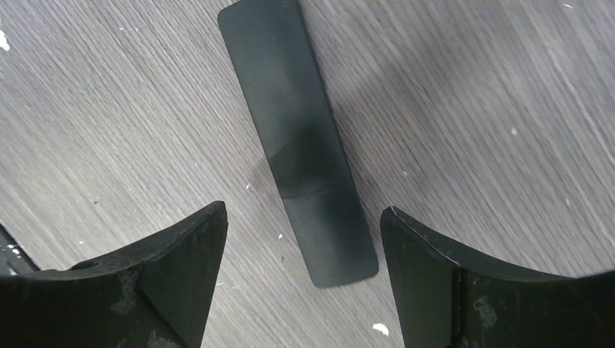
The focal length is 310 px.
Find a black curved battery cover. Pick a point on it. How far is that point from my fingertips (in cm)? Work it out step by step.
Where the fingertips would meet: pixel (302, 210), depth ≈ 14.9 cm
Black curved battery cover: pixel (261, 25), depth ≈ 14.8 cm
Forward = object depth − fingertip depth = 14.8 − 14.9 = -0.1 cm
Right of the fingertips ≈ -2.0 cm
Down from the fingertips ≈ -8.8 cm
Distance = √(forward² + right² + down²) = √((-0.1)² + (-2.0)² + (-8.8)²) = 9.0 cm
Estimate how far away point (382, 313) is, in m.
0.18
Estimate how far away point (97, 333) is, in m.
0.06
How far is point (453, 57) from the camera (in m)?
0.14
